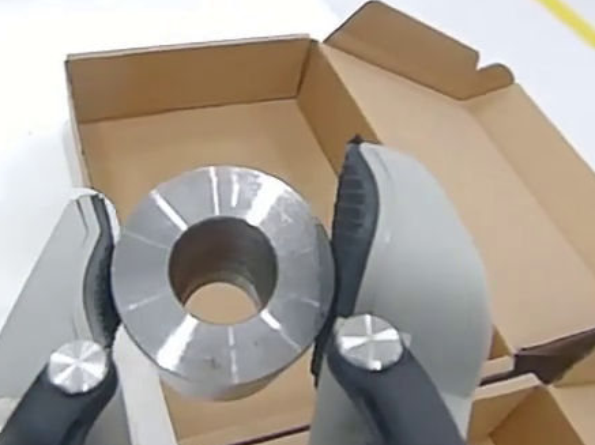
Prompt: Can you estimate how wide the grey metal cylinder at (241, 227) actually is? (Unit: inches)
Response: 1.5 inches or so.

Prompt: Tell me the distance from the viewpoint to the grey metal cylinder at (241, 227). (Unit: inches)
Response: Somewhere near 4.6 inches.

